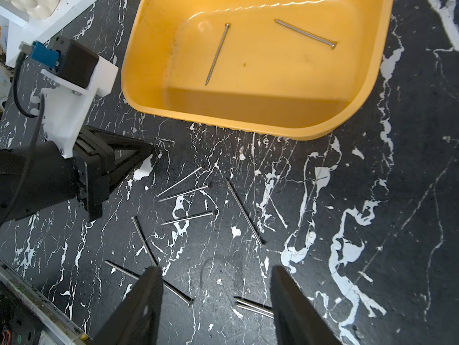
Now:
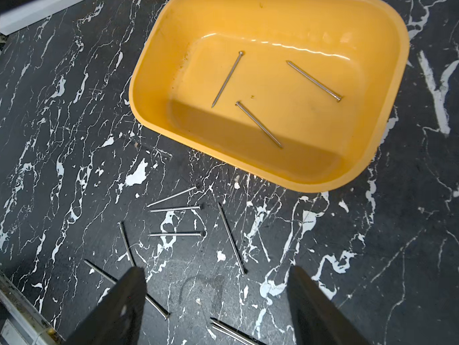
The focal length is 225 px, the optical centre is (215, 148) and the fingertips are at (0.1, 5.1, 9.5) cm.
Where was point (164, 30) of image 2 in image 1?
[147, 17]
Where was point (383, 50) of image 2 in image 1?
out of view
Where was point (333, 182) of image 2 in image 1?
[335, 119]
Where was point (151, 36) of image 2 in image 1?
[135, 25]
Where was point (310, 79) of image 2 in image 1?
[301, 32]
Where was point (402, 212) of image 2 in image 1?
[425, 146]
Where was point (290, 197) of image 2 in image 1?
[298, 156]
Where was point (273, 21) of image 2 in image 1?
out of view
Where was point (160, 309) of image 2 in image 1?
[183, 297]
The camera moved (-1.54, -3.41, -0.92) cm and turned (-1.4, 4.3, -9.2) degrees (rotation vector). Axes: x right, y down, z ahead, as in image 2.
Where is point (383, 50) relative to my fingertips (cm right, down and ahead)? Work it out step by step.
In image 1: out of view, so can't triangulate
Depth ≈ 19.5 cm
Right of the camera ≈ 14.6 cm
Down from the camera ≈ -7.9 cm
Offset = (right, down, depth) - fingertips = (14.6, -7.9, 19.5) - (0.1, 5.1, 9.5) = (14.5, -13.0, 10.0) cm
Would closing now pinch that exact spot? no
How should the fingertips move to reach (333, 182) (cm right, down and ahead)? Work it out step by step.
In image 1: (335, 119)
Lens distortion: small, but non-square pixels can throw off triangulation
Depth ≈ 16.9 cm
Right of the camera ≈ 8.9 cm
Down from the camera ≈ 2.4 cm
Offset = (right, down, depth) - fingertips = (8.9, 2.4, 16.9) - (0.1, 5.1, 9.5) = (8.8, -2.7, 7.4) cm
Would closing now pinch that exact spot? no
